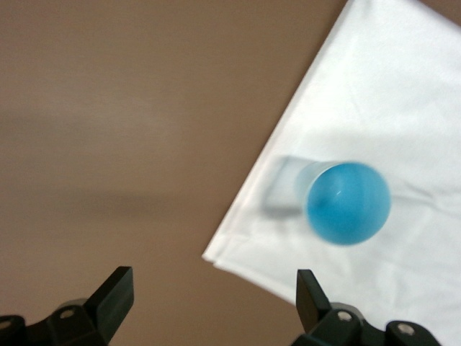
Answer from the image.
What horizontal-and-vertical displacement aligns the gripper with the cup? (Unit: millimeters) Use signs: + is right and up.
(129, 28)
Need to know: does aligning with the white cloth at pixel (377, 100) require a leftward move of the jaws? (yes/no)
no
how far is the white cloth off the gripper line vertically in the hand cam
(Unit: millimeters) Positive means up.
134
